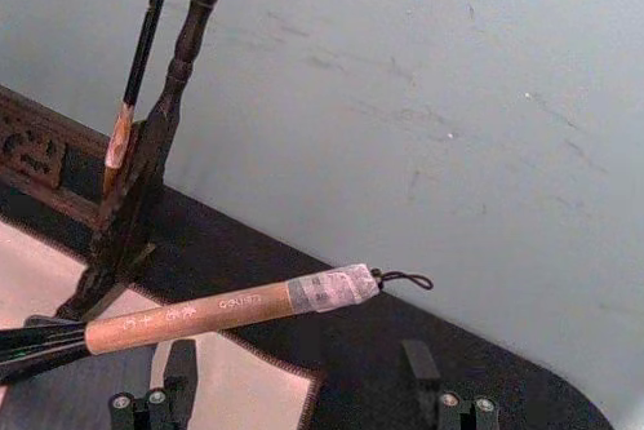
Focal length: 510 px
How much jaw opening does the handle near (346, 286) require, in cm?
Around 1.3 cm across.
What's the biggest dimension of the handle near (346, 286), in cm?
I make the handle near (346, 286) about 11.3 cm.
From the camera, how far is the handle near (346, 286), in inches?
7.5 in from the camera.
